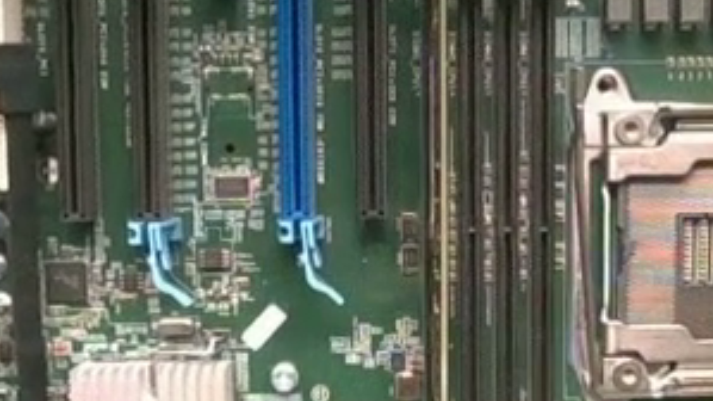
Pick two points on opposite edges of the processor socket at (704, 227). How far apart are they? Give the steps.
Actual size ≈ 8.4 cm
Edge pixels: (704, 103), (704, 397)
Apparent size = 397 - 103 = 294 px
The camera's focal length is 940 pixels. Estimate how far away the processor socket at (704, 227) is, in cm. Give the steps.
Distance from the camera = focal length × actual size / apparent size = 940 × 8.4 / 294 = 26.9 cm
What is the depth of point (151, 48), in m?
0.258
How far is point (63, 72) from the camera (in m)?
0.256
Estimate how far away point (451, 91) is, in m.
0.268
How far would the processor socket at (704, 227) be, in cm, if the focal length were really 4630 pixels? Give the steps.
Distance from the camera = focal length × actual size / apparent size = 4630 × 8.4 / 294 = 132.3 cm
